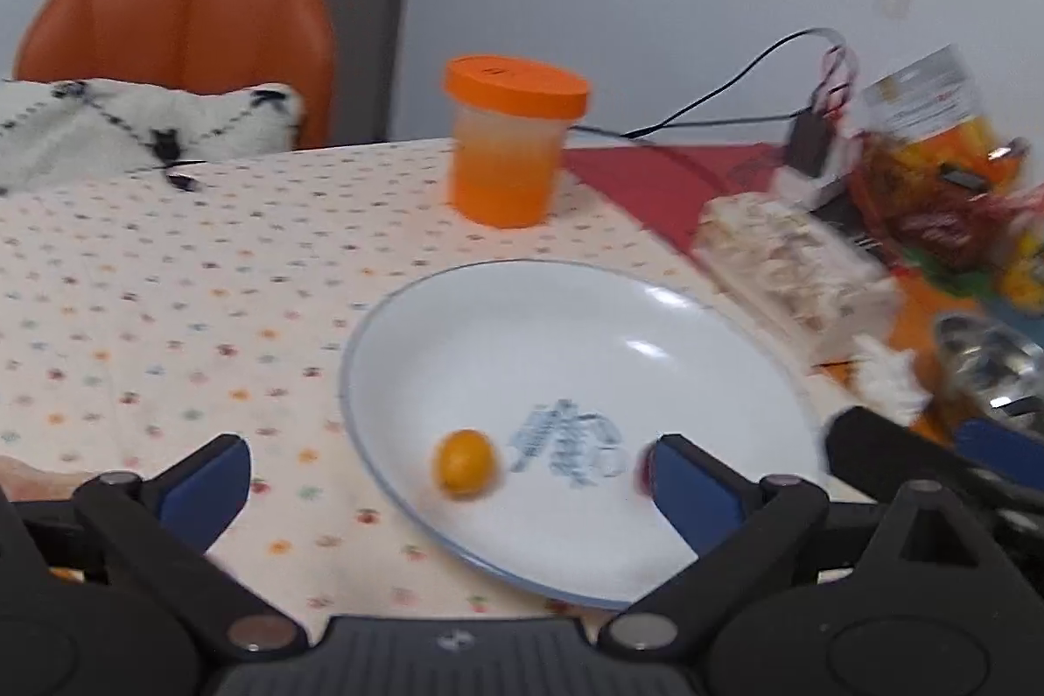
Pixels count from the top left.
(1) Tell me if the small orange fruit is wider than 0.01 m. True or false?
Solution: True.
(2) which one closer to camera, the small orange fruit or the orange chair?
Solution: The small orange fruit.
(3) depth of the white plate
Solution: 0.335 m.
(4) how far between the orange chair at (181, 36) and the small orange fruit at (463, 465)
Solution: 0.840 m.
